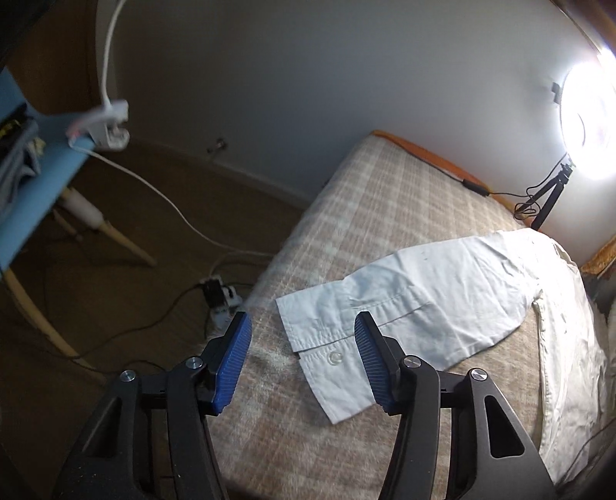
Relative to the camera, the point at (139, 129) is deeper than the point at (223, 275) by 15.0 cm.
For the point at (314, 155) versus the point at (343, 188), closer to the camera is the point at (343, 188).
A string stretched from the point at (343, 188) to the point at (457, 92) would measure 34.9 cm.
